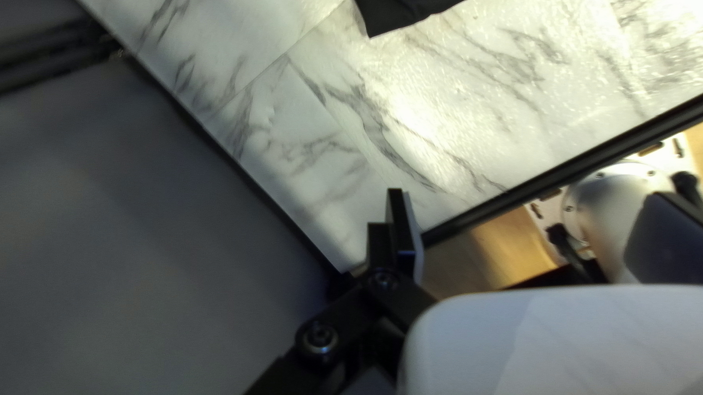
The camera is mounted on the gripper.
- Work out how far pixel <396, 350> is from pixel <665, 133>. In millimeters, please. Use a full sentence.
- The real-world distance between pixel <396, 350> and pixel <665, 133> is approximately 494 millimeters.
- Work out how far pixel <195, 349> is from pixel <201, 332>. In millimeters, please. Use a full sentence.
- The real-world distance between pixel <195, 349> and pixel <201, 332> is approximately 20 millimeters.
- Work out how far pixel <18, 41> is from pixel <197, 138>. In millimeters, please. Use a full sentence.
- The real-world distance between pixel <18, 41> and pixel <197, 138> is approximately 209 millimeters.
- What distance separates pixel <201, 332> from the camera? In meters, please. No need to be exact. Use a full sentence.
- The z-distance from the camera to pixel <201, 332> is 0.44 meters.
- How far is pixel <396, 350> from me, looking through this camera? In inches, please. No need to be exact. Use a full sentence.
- The z-distance from the camera to pixel <396, 350> is 4 inches.
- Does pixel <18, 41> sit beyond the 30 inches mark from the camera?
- no
